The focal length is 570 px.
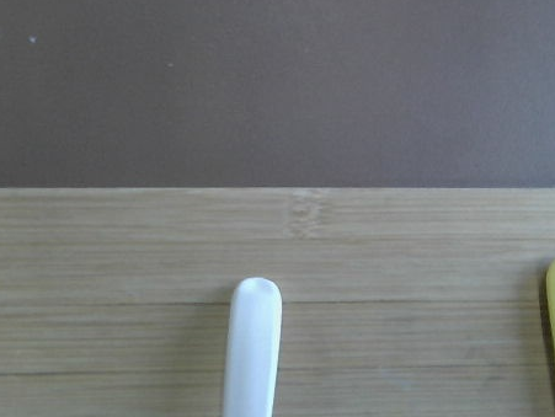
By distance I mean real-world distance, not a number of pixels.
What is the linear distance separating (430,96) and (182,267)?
12.3 centimetres

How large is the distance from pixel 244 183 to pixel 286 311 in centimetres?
5.4

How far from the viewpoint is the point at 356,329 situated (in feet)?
0.662

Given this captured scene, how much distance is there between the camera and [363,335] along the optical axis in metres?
0.202

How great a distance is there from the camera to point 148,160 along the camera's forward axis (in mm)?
223

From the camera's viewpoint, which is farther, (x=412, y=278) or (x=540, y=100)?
(x=540, y=100)

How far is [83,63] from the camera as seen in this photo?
228 millimetres

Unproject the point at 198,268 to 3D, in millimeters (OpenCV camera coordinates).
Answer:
(-28, 21, 201)

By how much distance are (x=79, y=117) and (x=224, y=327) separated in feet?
0.331

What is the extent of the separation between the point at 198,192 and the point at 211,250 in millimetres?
21

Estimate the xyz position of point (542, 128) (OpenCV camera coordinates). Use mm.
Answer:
(111, -34, 237)

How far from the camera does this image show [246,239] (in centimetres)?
20.4

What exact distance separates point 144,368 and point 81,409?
24 millimetres

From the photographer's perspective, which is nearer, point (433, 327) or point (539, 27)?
point (433, 327)

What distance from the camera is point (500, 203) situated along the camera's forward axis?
0.213 meters

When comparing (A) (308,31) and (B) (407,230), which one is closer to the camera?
(B) (407,230)

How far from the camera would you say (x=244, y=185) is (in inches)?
8.83

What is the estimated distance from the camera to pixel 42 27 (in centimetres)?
22.9

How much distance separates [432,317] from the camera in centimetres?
20.4

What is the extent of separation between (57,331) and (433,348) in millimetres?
130

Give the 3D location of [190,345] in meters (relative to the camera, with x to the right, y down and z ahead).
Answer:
(-0.030, 0.047, 0.197)
